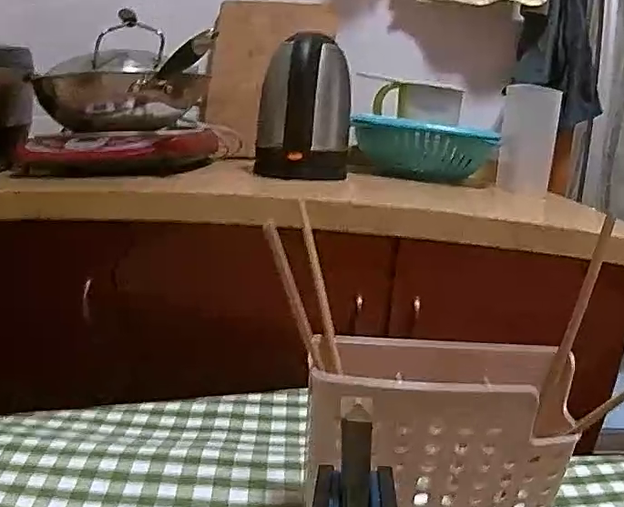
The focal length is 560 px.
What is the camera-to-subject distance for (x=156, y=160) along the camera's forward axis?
79.9 centimetres

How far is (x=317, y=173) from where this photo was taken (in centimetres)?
83.7

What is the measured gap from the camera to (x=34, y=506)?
1.200 ft

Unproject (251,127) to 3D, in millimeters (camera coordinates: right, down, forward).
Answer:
(-126, -264, 1154)

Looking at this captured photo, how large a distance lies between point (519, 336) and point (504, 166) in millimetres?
435

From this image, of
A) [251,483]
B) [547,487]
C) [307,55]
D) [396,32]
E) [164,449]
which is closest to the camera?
[547,487]

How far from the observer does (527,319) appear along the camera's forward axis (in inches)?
28.31

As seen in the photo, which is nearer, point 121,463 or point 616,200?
point 121,463

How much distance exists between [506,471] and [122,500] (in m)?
0.287

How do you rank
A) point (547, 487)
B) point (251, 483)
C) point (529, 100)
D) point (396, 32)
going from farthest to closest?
point (396, 32) > point (529, 100) > point (251, 483) > point (547, 487)

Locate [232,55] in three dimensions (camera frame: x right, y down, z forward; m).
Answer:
(-0.172, -0.428, 1.146)

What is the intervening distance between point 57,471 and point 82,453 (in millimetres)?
31

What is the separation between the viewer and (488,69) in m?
1.179

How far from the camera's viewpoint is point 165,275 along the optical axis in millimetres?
709

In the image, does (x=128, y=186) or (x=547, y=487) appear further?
(x=128, y=186)

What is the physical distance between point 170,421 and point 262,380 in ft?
0.741

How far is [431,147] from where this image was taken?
94.5 cm

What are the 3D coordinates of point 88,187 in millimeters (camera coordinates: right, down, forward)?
(-294, -94, 701)

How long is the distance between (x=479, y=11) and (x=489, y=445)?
109.8 cm

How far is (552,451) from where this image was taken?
1.066 feet

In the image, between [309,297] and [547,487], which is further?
[309,297]

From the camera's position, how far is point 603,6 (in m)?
1.213

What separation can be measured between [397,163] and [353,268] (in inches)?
13.79
